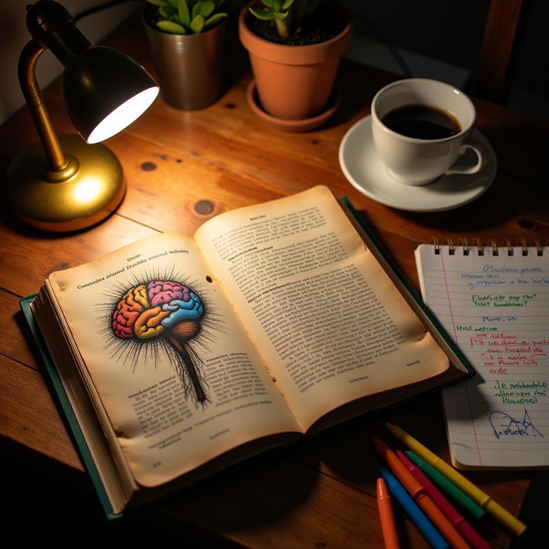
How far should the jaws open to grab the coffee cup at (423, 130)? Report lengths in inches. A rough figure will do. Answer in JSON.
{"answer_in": 4}
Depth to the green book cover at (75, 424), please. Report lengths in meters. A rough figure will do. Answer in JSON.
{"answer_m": 0.65}
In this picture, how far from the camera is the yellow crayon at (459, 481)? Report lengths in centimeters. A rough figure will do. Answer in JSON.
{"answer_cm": 64}
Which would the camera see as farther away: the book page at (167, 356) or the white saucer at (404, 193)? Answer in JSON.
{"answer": "white saucer"}
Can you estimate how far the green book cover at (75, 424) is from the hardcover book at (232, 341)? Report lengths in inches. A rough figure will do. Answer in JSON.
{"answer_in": 5}
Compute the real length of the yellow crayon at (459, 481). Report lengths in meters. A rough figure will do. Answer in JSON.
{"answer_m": 0.13}
